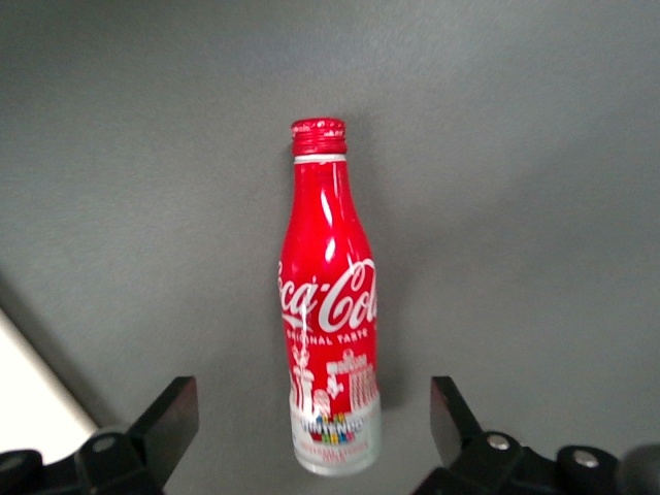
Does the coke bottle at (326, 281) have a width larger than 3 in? no
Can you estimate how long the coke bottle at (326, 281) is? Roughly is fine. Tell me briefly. 7 in, roughly.
